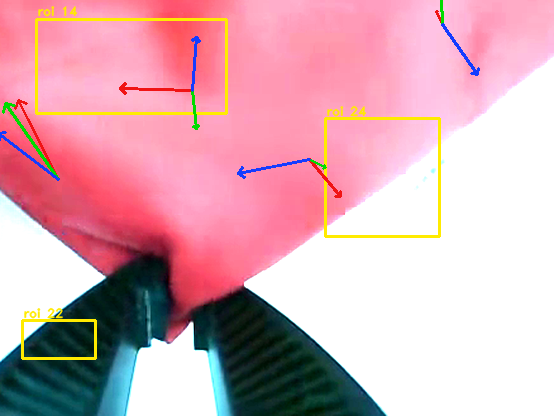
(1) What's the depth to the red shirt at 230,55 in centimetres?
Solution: 12.3 centimeters
